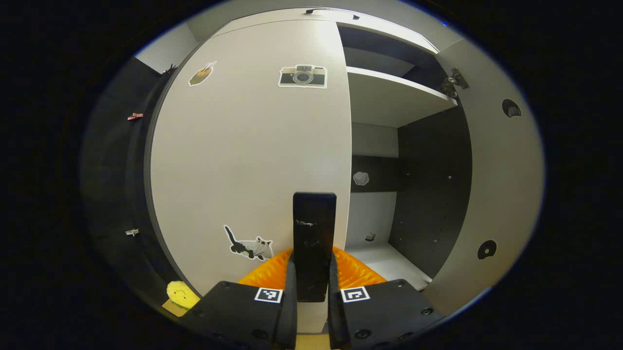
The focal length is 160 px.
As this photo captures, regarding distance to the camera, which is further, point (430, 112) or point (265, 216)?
point (430, 112)

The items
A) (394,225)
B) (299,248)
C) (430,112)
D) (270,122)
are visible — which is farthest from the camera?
(394,225)

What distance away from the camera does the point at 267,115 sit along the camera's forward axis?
0.428 ft

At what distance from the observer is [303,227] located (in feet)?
0.346

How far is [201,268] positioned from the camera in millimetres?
142

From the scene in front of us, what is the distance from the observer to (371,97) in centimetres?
23.6

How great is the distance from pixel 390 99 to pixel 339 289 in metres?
0.320

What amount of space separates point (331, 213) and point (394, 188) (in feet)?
1.354

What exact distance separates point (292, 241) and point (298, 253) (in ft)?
0.115

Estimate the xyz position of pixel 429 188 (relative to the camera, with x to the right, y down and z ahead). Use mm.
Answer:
(271, 30, 281)

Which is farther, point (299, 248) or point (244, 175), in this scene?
point (244, 175)

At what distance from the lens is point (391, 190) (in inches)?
17.11

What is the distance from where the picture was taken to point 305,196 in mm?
105

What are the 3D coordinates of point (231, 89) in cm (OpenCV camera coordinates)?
(-8.5, -10.7, 12.6)

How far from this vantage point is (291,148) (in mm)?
133

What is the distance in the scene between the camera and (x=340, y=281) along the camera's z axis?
0.249 feet

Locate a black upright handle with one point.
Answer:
(332, 13)

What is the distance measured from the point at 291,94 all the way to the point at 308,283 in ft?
0.655
